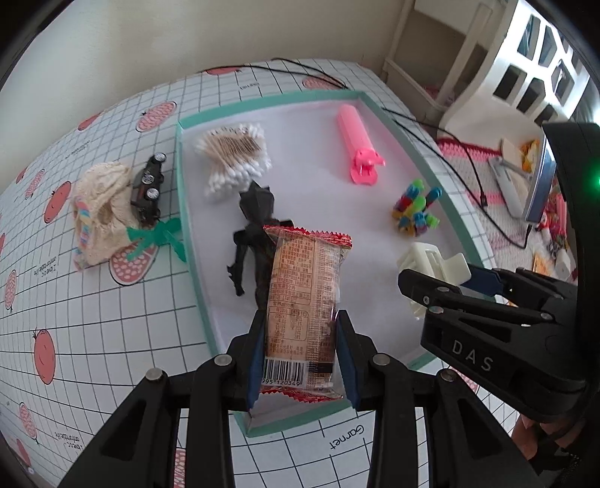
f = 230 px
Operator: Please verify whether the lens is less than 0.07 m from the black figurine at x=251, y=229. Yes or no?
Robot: No
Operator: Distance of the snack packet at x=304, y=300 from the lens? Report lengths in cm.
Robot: 10.9 cm.
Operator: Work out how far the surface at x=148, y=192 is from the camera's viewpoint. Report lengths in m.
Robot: Around 0.156 m.
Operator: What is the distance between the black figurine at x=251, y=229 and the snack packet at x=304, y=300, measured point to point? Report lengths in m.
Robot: About 0.070 m apart.
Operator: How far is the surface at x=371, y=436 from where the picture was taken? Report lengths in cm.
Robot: Close to 13.6 cm.
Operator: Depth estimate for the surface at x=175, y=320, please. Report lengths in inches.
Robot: Approximately 6.2 in.
